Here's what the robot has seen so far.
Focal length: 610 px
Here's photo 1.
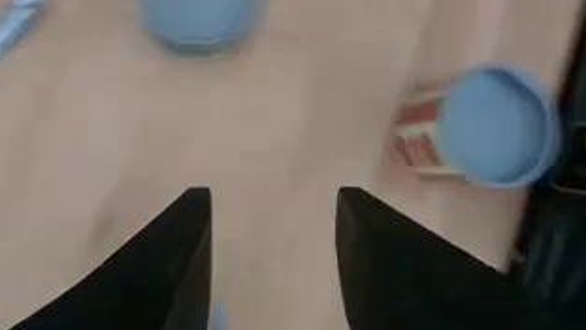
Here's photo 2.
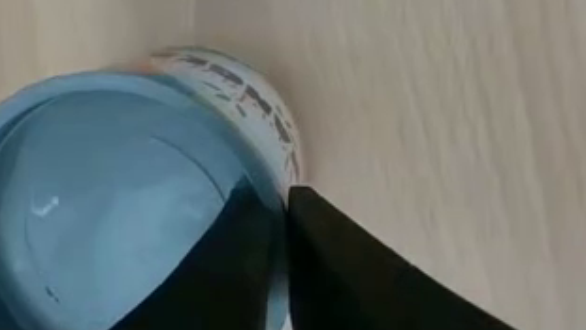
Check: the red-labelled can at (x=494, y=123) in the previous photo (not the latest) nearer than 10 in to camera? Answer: No.
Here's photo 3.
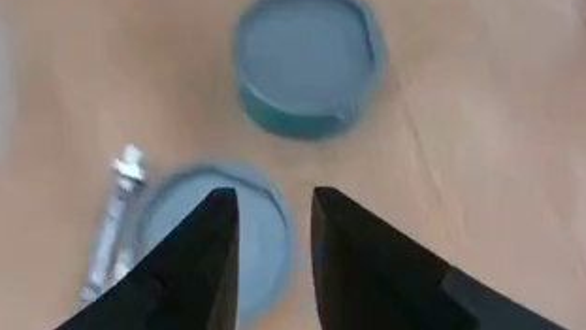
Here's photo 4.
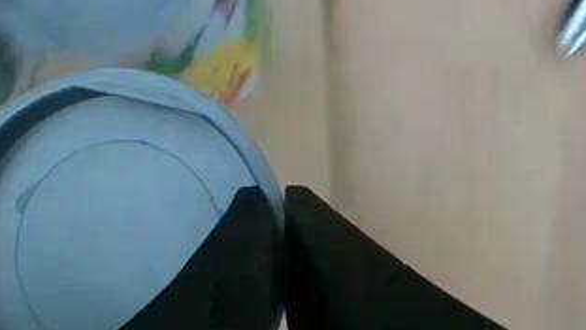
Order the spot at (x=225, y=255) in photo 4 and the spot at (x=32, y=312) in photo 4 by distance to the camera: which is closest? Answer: The spot at (x=225, y=255) in photo 4.
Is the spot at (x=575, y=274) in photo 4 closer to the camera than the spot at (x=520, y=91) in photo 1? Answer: Yes.
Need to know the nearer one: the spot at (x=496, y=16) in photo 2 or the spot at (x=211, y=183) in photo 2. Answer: The spot at (x=211, y=183) in photo 2.
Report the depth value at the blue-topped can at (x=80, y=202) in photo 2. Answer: 4.5 in.
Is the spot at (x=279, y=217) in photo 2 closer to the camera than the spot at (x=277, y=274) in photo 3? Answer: Yes.
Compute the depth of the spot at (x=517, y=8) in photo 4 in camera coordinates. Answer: 9.8 in.
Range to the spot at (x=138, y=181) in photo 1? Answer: 13.5 in.
